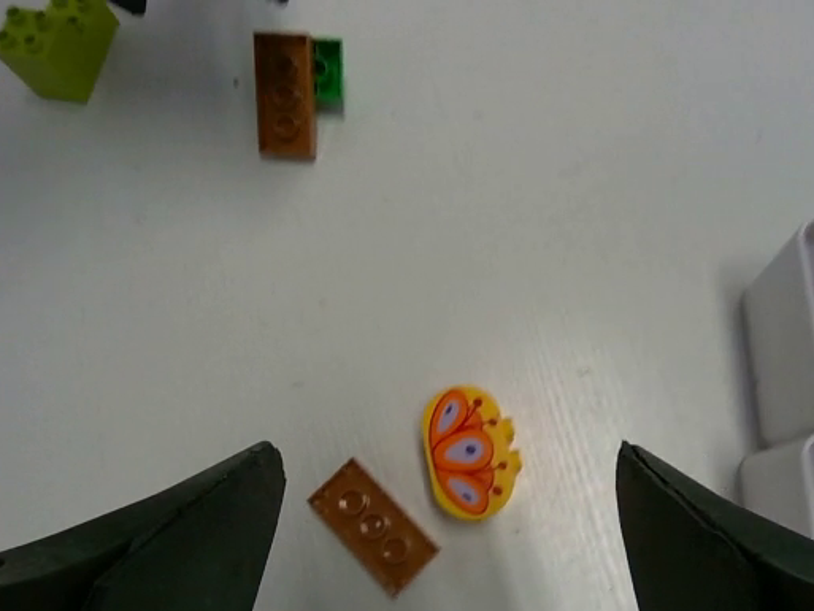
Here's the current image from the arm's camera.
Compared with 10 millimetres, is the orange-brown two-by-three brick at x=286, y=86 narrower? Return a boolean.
false
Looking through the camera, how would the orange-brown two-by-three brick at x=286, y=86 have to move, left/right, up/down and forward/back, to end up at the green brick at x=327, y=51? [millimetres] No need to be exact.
23 millimetres to the right, 21 millimetres up and 2 millimetres forward
